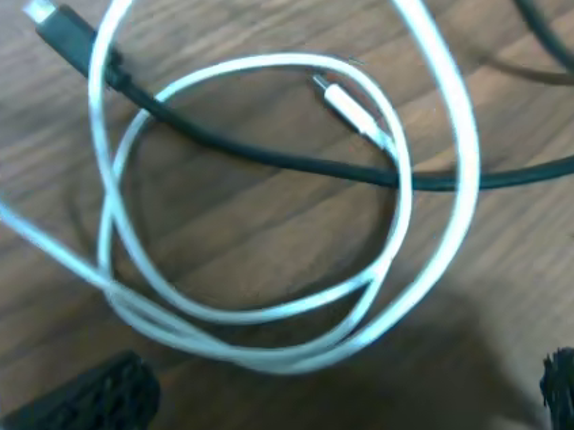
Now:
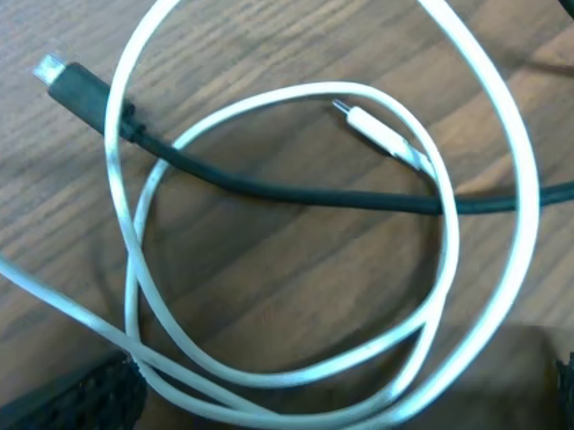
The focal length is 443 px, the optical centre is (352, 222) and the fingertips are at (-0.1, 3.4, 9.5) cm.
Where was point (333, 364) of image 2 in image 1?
[290, 308]
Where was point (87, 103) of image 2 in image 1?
[74, 47]
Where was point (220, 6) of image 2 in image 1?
out of view
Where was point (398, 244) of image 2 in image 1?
[358, 211]
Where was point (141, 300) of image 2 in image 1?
[116, 240]
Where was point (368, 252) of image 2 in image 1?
[331, 216]
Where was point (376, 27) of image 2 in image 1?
[358, 8]
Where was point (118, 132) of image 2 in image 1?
[104, 79]
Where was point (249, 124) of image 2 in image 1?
[230, 85]
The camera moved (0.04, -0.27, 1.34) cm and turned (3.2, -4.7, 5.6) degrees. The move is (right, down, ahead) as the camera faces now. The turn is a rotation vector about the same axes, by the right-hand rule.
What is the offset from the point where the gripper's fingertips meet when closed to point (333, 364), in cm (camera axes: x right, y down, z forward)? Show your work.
Match in image 1: (290, 308)
Lens distortion: small
With the camera's turn undone = (290, 308) rotated by (-3.2, 4.7, -5.6) degrees = (336, 337)
Parallax in y = 337 − 364 = -27 px
Pixels from centre = 337 − 222 = 115 px
Depth = (focal length × move down − pixels from centre × move ahead) / parallax = (443 × (-0.27) − 115 × 1.34) / (-27) = (-119.61 − 154.1) / (-27) = -273.71 / (-27) = 10.1 cm
Right of the camera = (x − centre x) × depth / focal length = (333 − 352) × 10.1 / 443 = -0.4 cm
Down from the camera = (y − centre y) × depth / focal length = (364 − 222) × 10.1 / 443 = 3.2 cm
From the fingertips = (right, down, depth) − fingertips = (-0.4, 3.2, 10.1) − (-0.1, 3.4, 9.5) = (-0.3, -0.2, 0.6) cm
Would the fingertips close on that exact spot? maybe
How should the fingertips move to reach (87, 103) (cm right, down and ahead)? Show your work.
Match in image 1: (74, 47)
Lens distortion: small
With the camera's turn undone = (74, 47) rotated by (-3.2, 4.7, -5.6) degrees = (113, 107)
Parallax in x = 113 − 87 = 26 px
Pixels from centre = 113 − 352 = -239 px
Depth = (focal length × move right − pixels from centre × move ahead) / parallax = (443 × 0.04 − (-239) × 1.34) / 26 = (17.72 − (-320.26)) / 26 = 337.98 / 26 = 13.0 cm
Right of the camera = (x − centre x) × depth / focal length = (87 − 352) × 13.0 / 443 = -7.8 cm
Down from the camera = (y − centre y) × depth / focal length = (103 − 222) × 13.0 / 443 = -3.5 cm
From the fingertips = (right, down, depth) − fingertips = (-7.8, -3.5, 13.0) − (-0.1, 3.4, 9.5) = (-7.7, -6.9, 3.5) cm
Would the fingertips close on that exact spot? no
